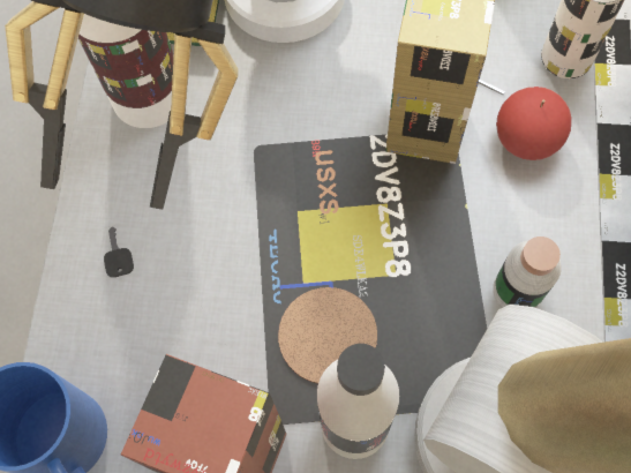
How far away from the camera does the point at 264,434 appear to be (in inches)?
23.60

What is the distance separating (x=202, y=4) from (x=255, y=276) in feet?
1.378

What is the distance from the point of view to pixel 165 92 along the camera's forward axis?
81.1cm

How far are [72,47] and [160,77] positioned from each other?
0.382 metres

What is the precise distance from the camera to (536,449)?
1.674 ft

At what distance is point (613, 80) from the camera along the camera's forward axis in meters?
1.574

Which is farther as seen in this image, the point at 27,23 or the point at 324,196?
the point at 324,196

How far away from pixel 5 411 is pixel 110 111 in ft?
1.051

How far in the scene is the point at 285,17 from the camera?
2.799 ft

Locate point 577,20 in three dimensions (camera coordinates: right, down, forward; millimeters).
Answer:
(242, -200, 769)

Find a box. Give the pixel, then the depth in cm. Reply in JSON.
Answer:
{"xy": [438, 65], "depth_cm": 67.3}

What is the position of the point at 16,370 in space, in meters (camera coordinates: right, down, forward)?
(-0.238, 0.107, 0.664)

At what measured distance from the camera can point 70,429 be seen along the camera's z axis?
64.2 centimetres

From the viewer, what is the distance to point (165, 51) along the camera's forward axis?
2.535 ft

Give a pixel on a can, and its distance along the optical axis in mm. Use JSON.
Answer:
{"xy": [585, 15], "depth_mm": 758}

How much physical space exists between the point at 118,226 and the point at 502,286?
0.369m

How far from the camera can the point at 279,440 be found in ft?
2.290
